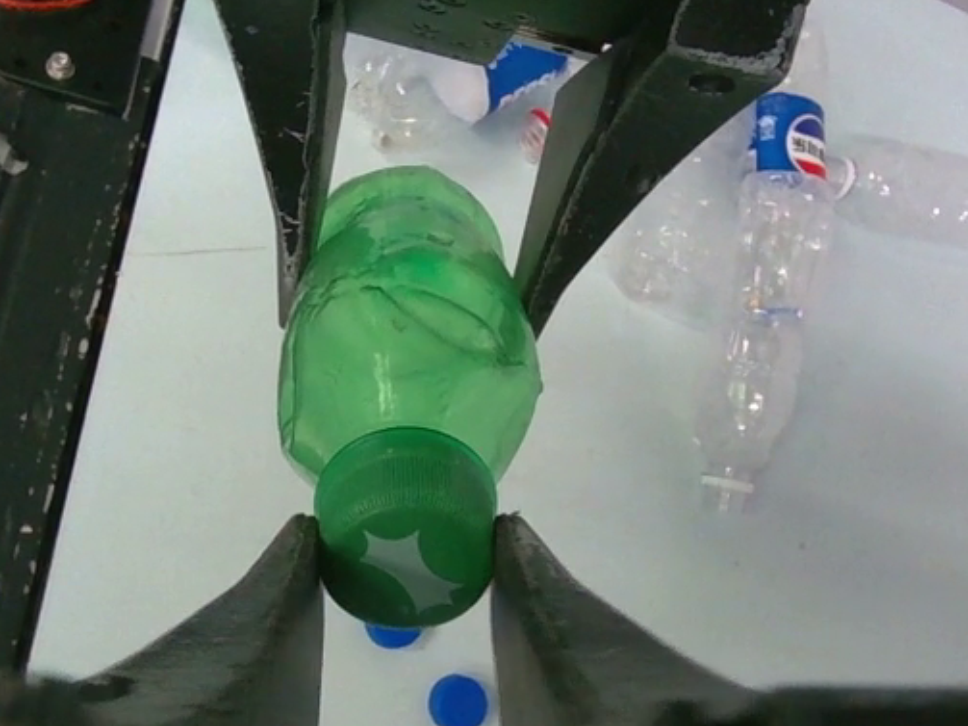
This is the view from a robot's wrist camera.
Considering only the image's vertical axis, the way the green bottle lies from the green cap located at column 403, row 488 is up.
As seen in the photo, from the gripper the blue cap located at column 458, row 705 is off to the right.
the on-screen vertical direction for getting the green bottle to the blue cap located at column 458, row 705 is down
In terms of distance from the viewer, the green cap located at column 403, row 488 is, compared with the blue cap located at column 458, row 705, closer.
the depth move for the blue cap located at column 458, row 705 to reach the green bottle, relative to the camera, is closer
